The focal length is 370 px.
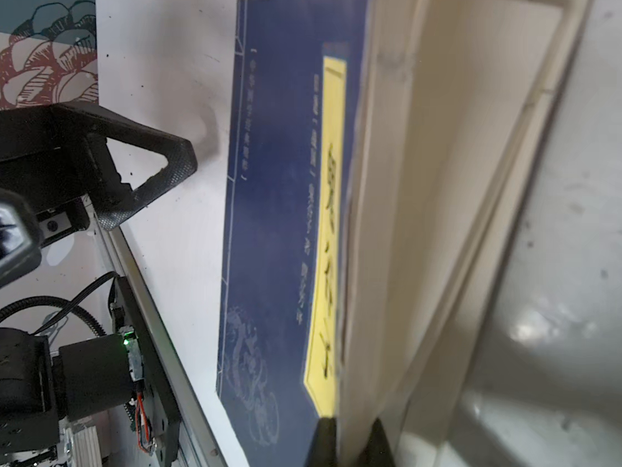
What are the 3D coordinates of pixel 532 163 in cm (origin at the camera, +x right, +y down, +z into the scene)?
(4.3, -1.3, 6.8)

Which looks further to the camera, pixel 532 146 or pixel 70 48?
pixel 70 48

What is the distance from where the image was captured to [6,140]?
0.188 meters

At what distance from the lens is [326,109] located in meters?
0.097

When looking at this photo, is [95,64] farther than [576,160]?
Yes

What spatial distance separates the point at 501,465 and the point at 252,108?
0.131 metres

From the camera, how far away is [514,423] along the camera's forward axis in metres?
0.082

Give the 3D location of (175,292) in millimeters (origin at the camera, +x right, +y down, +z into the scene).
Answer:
(-101, 41, 299)

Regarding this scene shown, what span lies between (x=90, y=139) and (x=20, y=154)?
0.097 feet

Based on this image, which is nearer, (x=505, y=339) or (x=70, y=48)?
(x=505, y=339)

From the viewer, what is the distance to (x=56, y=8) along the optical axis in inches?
19.60

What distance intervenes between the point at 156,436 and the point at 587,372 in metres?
0.358

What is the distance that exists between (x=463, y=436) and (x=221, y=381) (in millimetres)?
145

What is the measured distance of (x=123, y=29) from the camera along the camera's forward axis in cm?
35.3

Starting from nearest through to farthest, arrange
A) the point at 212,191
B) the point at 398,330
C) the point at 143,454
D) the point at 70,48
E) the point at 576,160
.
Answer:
the point at 576,160, the point at 398,330, the point at 212,191, the point at 143,454, the point at 70,48

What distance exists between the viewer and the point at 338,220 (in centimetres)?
9.7

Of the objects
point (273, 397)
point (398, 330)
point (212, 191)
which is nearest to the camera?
point (398, 330)

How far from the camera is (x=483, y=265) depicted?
8.1 cm

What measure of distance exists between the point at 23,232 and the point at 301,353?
3.51 inches

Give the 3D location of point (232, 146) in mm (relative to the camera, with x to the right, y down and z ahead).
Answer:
(-33, -36, 167)

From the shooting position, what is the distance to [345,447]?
0.085m

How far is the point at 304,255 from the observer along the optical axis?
0.119 meters

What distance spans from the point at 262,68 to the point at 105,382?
326 mm
